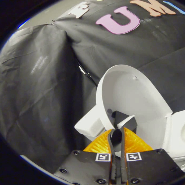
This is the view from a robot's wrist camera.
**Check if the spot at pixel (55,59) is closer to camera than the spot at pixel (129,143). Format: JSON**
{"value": false}

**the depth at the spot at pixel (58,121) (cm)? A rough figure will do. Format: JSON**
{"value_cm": 40}

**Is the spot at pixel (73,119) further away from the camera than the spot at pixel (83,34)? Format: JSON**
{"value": false}

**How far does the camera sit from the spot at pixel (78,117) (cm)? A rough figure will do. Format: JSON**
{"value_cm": 52}

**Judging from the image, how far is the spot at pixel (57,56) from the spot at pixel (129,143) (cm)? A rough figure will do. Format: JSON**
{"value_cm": 62}

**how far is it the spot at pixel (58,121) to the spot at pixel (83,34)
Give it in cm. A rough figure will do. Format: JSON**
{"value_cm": 73}

